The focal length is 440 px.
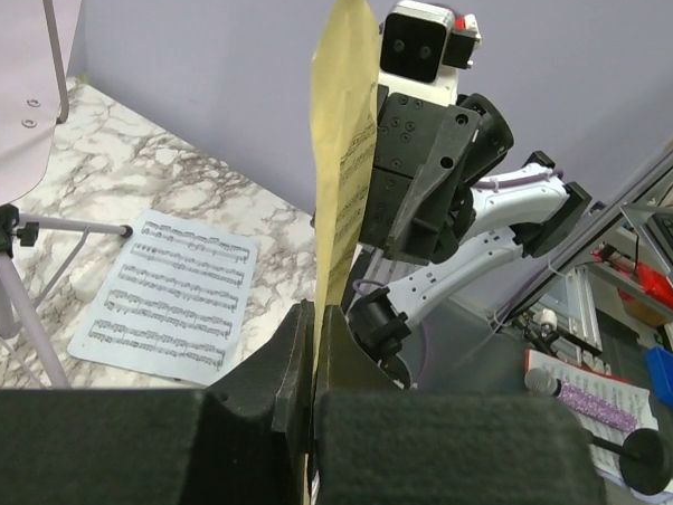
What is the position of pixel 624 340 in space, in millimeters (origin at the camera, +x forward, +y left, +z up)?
(2647, -1767, -539)

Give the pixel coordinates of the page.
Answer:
(343,153)

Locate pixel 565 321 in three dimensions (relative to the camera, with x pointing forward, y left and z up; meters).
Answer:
(1.029, -0.543, -0.163)

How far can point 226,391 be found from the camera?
75 mm

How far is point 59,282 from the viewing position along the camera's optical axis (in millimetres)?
610

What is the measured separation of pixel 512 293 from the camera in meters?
0.886

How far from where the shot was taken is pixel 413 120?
283 millimetres

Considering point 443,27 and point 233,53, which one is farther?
point 233,53

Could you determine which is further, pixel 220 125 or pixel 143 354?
pixel 220 125

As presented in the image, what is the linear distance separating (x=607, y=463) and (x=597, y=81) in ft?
2.142

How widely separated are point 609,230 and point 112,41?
39.90 inches

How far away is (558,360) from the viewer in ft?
2.910

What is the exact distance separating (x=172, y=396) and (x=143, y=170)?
879 millimetres

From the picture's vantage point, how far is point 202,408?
0.039 metres

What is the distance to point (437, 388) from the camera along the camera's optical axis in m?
0.747

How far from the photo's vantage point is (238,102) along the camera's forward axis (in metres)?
0.879

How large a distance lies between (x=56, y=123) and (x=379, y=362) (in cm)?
54.1

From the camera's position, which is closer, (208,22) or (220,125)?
(208,22)
